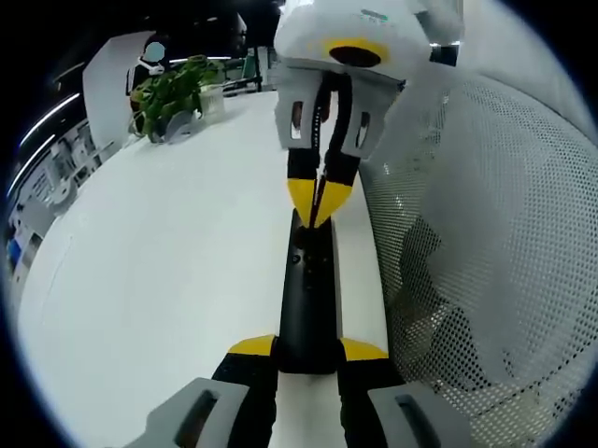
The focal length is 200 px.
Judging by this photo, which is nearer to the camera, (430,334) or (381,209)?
(430,334)

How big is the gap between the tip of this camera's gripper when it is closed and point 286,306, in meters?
0.016

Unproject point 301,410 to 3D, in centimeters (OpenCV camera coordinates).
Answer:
(-0.5, 10.9, 9.2)

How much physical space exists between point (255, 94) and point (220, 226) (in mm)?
1302

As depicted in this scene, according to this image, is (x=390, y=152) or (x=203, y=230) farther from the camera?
(x=390, y=152)

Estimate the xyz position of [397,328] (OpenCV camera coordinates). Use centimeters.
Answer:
(7.7, 7.5, 14.7)

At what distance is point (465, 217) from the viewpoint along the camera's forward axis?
4.57 inches

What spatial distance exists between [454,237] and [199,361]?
0.712 feet

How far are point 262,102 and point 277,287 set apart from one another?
935 mm

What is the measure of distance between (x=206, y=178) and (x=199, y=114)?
0.460m

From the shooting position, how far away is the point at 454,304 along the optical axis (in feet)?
0.364

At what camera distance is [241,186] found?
0.249m

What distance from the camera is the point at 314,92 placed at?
0.101 m

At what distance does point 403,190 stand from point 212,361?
0.242 meters

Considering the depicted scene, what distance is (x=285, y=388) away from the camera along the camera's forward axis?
102mm

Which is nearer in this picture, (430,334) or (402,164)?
(430,334)

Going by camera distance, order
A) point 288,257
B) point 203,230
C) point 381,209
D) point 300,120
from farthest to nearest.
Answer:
point 381,209, point 203,230, point 288,257, point 300,120

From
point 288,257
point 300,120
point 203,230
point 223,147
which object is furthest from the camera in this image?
point 223,147

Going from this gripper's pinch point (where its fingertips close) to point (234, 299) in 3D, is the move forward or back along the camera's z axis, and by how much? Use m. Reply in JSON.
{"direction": "forward", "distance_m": 0.022}

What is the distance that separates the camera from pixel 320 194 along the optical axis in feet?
0.493

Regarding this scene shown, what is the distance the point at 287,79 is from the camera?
9.4 cm

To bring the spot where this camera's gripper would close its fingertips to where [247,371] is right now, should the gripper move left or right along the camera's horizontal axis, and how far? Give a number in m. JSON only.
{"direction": "left", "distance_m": 0.022}

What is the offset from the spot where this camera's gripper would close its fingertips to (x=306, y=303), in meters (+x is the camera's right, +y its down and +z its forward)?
(0.001, -0.008, 0.006)

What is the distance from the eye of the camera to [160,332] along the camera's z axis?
119mm

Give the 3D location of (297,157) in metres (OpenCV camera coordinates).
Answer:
(-0.008, -0.059, 0.129)

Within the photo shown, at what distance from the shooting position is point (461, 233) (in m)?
0.119

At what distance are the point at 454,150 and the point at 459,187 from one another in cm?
3.8
